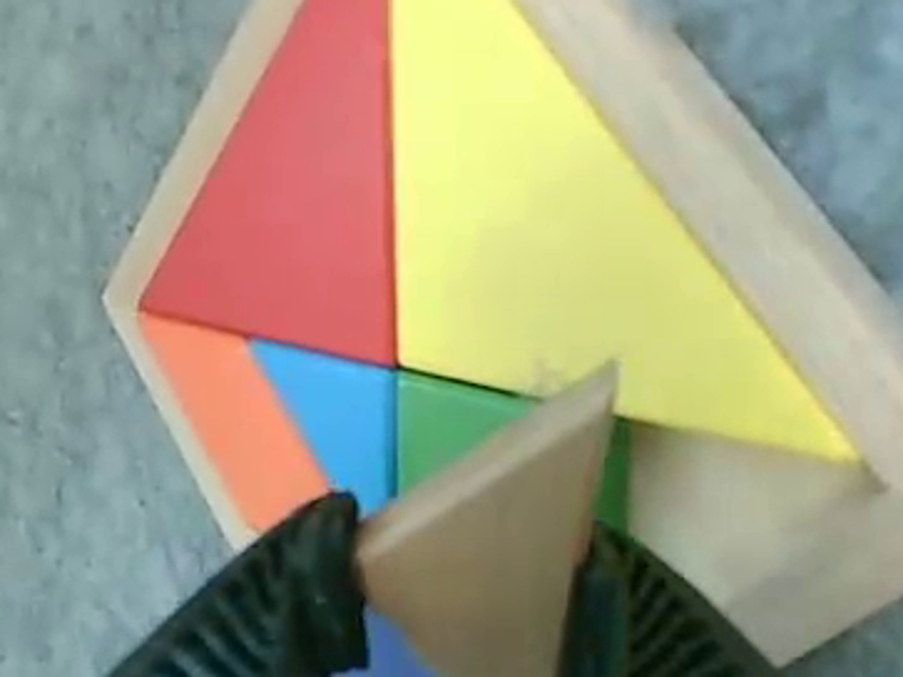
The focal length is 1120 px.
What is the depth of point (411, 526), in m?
0.11
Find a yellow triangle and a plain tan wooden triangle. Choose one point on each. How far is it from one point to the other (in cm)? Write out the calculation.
Yellow triangle: at (548, 265), depth ≈ 14.0 cm
Plain tan wooden triangle: at (471, 556), depth ≈ 11.4 cm
Difference in the image plane ≈ 3.3 cm
Depth difference = 14.0 - 11.4 = 2.6 cm
Distance = √(difference in the image plane² + depth difference²) = √(3.3² + 2.6²) = 4.2 cm
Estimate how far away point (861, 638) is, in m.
0.13
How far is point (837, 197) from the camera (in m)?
0.12
